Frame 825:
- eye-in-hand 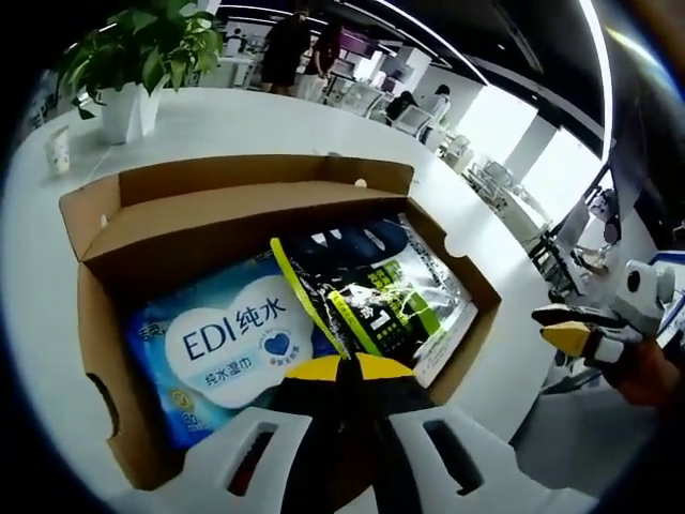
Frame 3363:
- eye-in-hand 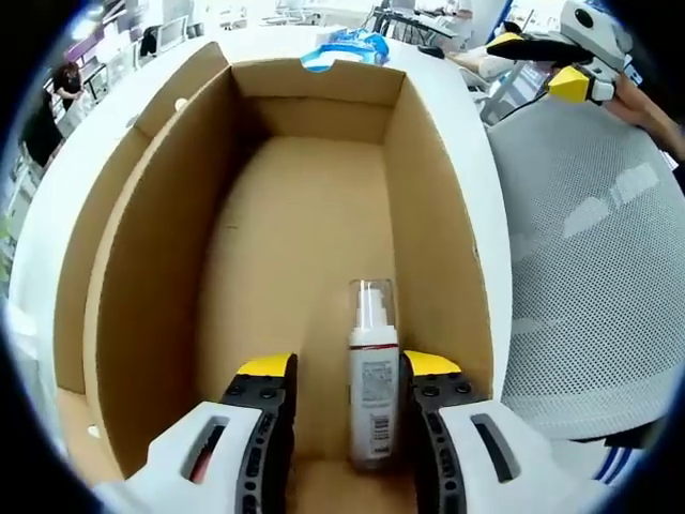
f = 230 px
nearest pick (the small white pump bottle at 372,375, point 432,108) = small white pump bottle at 372,375
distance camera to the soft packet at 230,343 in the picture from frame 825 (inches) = 4.6
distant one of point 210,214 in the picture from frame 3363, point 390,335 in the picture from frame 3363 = point 210,214 in the picture from frame 3363
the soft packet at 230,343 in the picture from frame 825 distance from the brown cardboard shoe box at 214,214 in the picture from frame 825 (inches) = 3.3
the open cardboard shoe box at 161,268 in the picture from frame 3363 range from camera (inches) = 3.9
